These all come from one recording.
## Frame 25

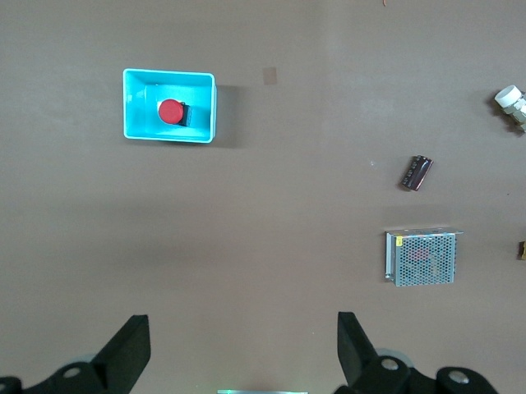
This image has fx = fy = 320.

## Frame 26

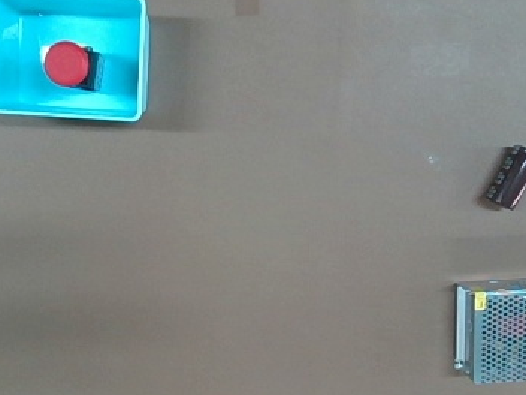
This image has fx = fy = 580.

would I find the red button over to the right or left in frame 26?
left

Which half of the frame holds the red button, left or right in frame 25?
left

